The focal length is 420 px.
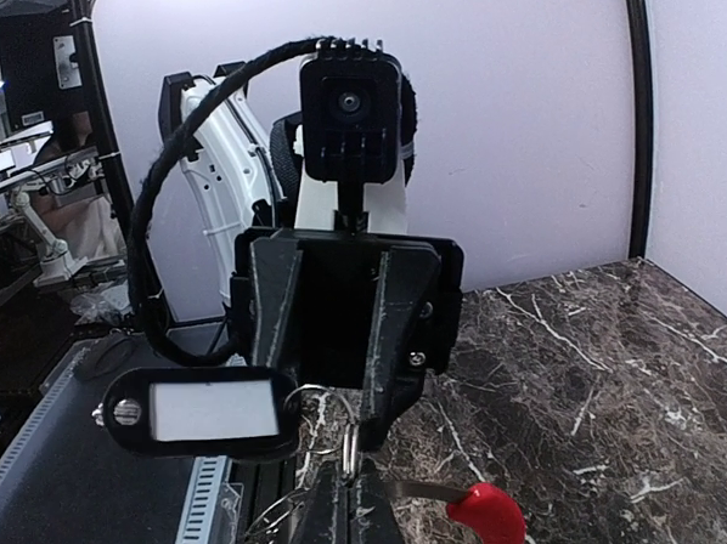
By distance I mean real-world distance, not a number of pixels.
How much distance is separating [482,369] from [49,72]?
929 mm

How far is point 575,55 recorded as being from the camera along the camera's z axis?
62.5cm

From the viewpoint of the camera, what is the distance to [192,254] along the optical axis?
72.6 cm

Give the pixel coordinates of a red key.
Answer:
[489, 515]

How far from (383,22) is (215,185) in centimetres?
38.9

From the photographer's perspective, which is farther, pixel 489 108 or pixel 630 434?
pixel 489 108

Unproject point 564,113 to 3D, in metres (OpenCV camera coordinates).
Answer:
(0.374, -0.290, 0.672)

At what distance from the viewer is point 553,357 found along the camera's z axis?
1.777 ft

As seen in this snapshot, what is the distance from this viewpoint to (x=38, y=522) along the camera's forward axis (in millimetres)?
343

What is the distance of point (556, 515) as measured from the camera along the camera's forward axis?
330mm

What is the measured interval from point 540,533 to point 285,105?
0.67 m

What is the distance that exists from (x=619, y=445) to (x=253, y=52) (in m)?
0.74

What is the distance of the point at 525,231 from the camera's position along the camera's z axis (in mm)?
763

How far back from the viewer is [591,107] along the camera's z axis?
66.9 cm

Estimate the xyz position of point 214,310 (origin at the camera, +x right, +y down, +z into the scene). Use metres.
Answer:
(-0.291, 0.076, 0.779)

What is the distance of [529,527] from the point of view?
325 mm

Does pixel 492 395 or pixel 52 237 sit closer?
pixel 492 395

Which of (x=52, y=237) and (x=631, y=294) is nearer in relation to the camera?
(x=631, y=294)
